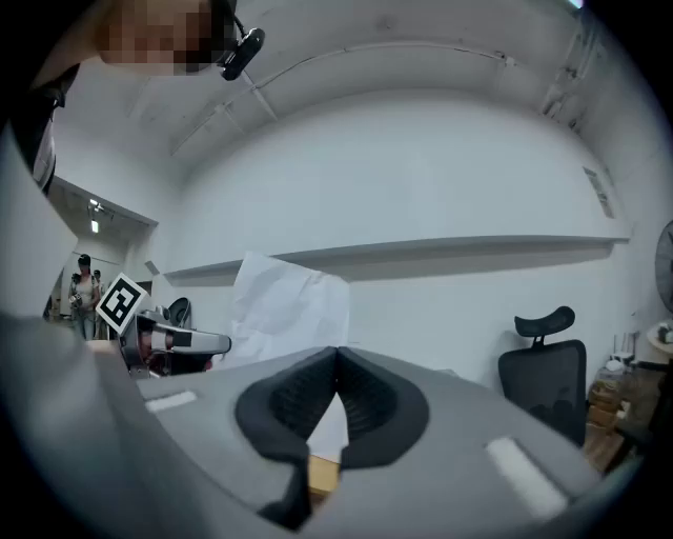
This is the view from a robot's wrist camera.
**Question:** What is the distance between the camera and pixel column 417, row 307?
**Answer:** about 31.6 inches

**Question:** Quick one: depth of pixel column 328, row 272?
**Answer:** about 38.5 inches

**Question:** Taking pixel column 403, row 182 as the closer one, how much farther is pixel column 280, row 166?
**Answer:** about 11.4 inches

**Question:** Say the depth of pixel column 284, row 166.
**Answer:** about 42.3 inches

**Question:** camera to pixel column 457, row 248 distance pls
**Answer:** about 31.5 inches

